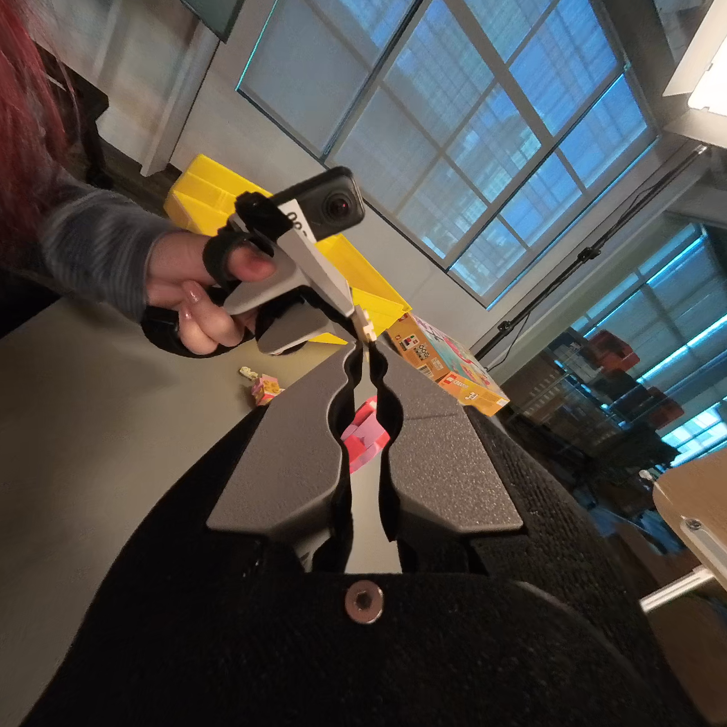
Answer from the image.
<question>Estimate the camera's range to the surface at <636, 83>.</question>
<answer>Around 275cm.</answer>
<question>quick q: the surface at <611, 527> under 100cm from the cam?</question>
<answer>No.</answer>
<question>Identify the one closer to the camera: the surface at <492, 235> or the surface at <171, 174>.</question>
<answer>The surface at <171, 174>.</answer>
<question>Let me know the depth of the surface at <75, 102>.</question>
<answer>Around 81cm.</answer>
